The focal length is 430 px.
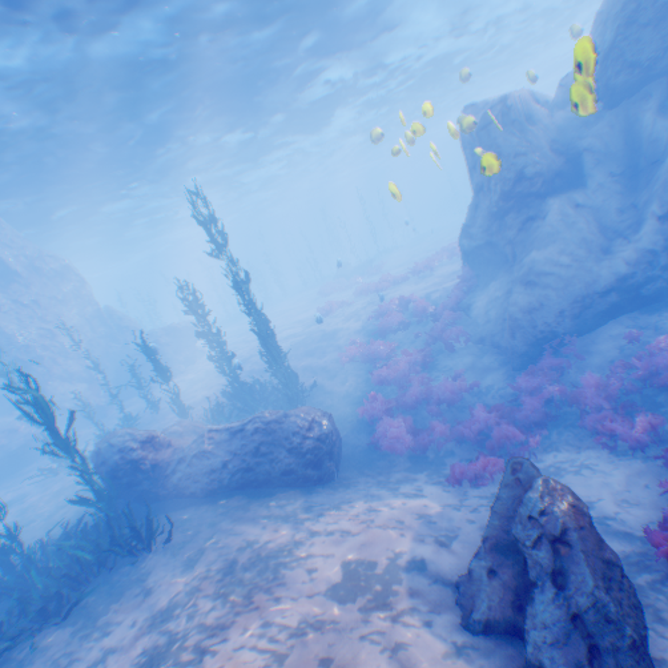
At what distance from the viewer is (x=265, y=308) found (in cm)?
4983

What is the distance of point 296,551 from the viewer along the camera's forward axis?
24.1 ft

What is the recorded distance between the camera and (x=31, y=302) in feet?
79.2

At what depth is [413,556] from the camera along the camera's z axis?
6739 millimetres

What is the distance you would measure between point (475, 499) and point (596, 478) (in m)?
2.40

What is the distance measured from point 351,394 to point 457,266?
39.8 feet

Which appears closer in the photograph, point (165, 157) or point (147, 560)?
point (147, 560)

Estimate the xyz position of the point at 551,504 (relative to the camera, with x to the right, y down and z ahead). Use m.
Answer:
(2.57, 2.01, 4.82)

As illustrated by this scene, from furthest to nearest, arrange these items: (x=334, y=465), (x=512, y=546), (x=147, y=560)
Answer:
1. (x=334, y=465)
2. (x=147, y=560)
3. (x=512, y=546)

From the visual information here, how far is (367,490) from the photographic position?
990cm

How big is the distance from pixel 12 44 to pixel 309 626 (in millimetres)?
16758

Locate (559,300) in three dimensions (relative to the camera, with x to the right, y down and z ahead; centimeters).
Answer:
(673, -99, 1232)

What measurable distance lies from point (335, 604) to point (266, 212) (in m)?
75.7

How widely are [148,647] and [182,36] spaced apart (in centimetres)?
1811

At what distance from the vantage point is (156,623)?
257 inches

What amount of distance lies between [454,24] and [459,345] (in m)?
20.9

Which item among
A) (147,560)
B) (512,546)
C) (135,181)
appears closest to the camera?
(512,546)

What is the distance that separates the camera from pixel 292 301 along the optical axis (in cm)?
4460

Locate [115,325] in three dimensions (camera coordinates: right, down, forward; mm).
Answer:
(-14823, -535, 29948)

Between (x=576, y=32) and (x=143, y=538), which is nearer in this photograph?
(x=143, y=538)

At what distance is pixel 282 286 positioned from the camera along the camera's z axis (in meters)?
50.7

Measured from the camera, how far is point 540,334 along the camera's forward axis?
12683 millimetres

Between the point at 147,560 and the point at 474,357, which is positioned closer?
the point at 147,560
